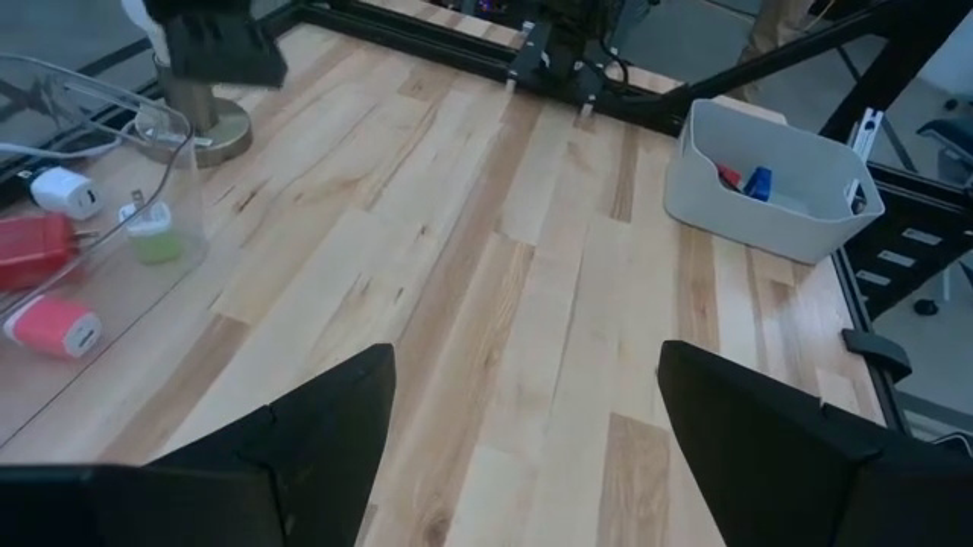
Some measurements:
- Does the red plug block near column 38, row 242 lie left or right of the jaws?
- The answer is left.
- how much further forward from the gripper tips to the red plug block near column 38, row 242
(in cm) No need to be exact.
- The red plug block near column 38, row 242 is 23 cm ahead.
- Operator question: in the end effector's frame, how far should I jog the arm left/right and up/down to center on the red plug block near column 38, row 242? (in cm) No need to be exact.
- Go 32 cm left and 4 cm down.
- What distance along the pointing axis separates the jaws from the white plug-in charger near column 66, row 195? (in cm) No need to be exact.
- 27 cm ahead.
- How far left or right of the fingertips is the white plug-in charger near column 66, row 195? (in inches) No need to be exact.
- 13 in left, roughly.
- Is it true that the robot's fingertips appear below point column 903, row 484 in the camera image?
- No.
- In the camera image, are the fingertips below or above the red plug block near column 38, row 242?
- In the camera image, the fingertips are below the red plug block near column 38, row 242.
